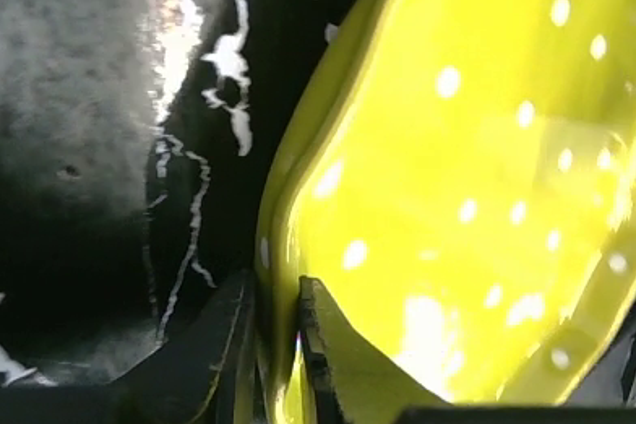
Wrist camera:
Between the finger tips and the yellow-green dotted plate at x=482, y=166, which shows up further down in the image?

the finger tips

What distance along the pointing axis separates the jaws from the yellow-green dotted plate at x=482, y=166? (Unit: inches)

2.0

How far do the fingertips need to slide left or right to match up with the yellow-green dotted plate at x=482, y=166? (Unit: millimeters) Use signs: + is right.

+59

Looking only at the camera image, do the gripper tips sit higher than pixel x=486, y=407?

yes

